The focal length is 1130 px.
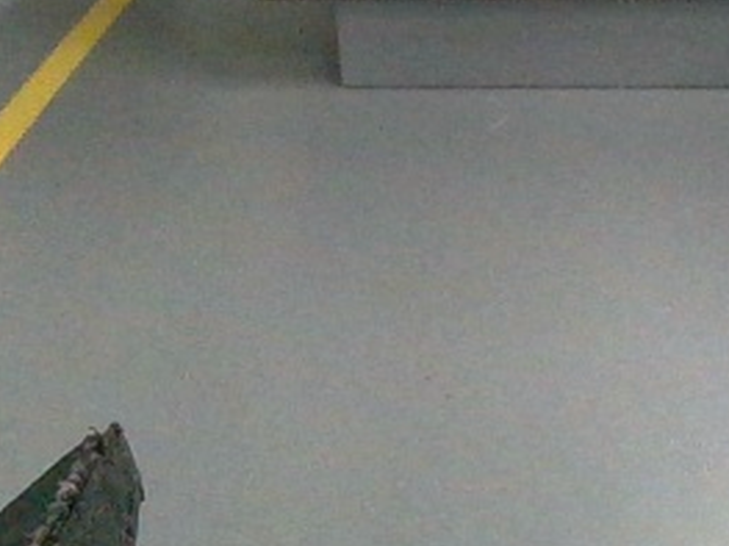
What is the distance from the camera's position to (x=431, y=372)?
1.050 metres

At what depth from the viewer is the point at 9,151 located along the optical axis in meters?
1.509

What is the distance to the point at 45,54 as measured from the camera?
1792 millimetres

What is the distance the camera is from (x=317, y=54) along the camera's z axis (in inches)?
68.31

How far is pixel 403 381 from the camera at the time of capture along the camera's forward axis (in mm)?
1041

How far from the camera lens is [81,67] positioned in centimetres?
173.8
